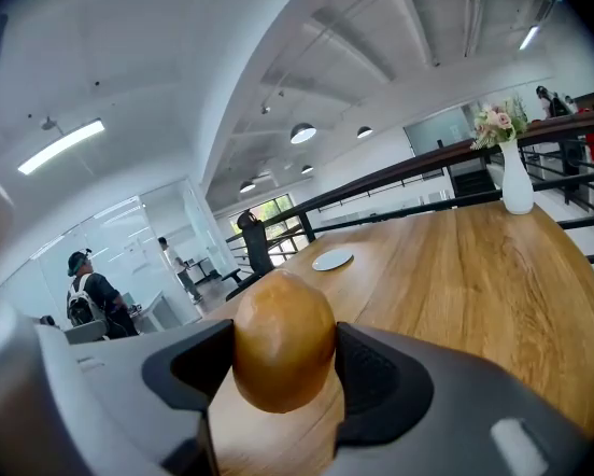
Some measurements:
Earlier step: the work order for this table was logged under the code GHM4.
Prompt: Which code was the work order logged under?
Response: GHM4

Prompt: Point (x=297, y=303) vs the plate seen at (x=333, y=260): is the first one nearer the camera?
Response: yep

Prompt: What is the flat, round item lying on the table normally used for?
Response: It is normally used for serving or holding food.

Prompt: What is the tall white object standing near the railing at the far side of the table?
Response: It is a white vase holding flowers.

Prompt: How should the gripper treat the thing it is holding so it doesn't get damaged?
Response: Hold it with a gentle, steady grip so its skin isn't bruised or squashed.

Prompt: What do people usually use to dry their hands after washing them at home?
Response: A towel

